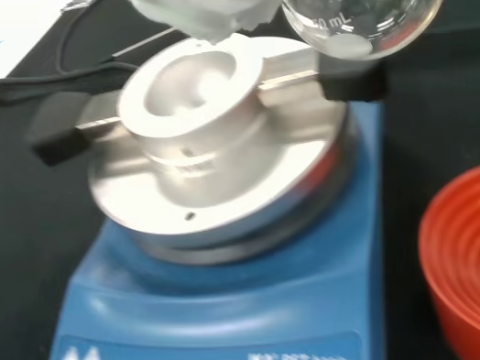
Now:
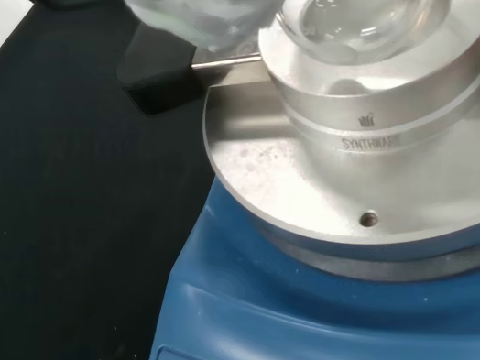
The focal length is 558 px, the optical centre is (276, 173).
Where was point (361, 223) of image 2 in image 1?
[185, 219]
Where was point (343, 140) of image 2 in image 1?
[177, 167]
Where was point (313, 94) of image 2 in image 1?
[152, 137]
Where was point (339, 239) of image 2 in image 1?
[172, 231]
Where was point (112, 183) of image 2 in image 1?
[43, 237]
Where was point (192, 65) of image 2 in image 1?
[76, 126]
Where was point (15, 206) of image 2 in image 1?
out of view
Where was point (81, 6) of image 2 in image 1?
[24, 100]
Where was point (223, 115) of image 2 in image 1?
[105, 161]
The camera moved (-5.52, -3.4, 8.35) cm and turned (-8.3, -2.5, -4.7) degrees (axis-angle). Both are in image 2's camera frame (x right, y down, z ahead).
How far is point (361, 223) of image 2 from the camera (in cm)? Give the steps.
Same point in image 1: (185, 219)
Lens distortion: small
Corrected for the turn = (185, 219) rotated by (8.3, 2.5, 4.7) degrees = (210, 131)
Disparity in x = 210 - 361 = -151 px
Pixels from centre = 210 - 276 = -66 px
Depth = (focal length * move right - pixels from centre * move ahead) / disparity = (558 * (-5.52) - (-66) * 8.35) / (-151) = (-3080.16 - (-551.1)) / (-151) = -2529.06 / (-151) = 16.7 cm
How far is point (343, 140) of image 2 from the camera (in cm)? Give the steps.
Same point in image 1: (177, 167)
Lens distortion: small
Corrected for the turn = (177, 167) rotated by (8.3, 2.5, 4.7) degrees = (205, 79)
Disparity in x = 205 - 343 = -138 px
Pixels from centre = 205 - 276 = -71 px
Depth = (focal length * move right - pixels from centre * move ahead) / disparity = (558 * (-5.52) - (-71) * 8.35) / (-138) = (-3080.16 - (-592.85)) / (-138) = -2487.31 / (-138) = 18.0 cm
